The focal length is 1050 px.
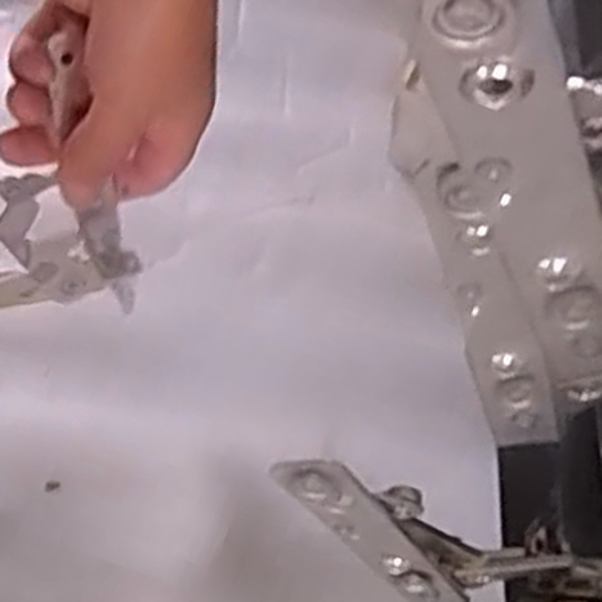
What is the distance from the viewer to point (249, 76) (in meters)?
0.66

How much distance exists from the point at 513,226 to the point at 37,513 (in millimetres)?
389

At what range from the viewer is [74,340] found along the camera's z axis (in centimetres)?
55.3

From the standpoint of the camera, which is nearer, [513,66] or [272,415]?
[513,66]

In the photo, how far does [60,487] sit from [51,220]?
0.467ft

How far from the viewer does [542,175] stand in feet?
0.59

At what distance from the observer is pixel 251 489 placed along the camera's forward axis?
508 millimetres

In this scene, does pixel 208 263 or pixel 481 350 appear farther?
pixel 208 263

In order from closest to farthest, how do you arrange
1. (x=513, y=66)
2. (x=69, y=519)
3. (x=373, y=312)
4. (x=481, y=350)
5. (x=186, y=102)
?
(x=513, y=66)
(x=481, y=350)
(x=186, y=102)
(x=69, y=519)
(x=373, y=312)

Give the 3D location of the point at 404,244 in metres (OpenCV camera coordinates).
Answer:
(0.058, -0.031, 0.596)

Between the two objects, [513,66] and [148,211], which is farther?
[148,211]

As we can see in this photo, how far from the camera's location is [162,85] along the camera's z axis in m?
0.40

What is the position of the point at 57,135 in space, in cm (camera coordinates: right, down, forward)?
(-9.8, -6.6, 43.2)

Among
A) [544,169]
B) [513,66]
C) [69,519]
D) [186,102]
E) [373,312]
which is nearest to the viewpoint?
[513,66]

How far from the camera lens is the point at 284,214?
0.60 m

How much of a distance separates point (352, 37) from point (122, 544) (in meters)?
0.34

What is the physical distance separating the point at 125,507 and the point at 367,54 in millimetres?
314

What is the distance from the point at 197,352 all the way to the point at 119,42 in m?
0.20

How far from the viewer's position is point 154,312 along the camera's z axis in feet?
1.83

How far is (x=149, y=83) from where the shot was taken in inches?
15.68

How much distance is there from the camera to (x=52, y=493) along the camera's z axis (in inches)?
20.68

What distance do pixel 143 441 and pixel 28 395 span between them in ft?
0.23

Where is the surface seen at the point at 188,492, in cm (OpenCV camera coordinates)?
(-5.6, 9.5, 51.5)
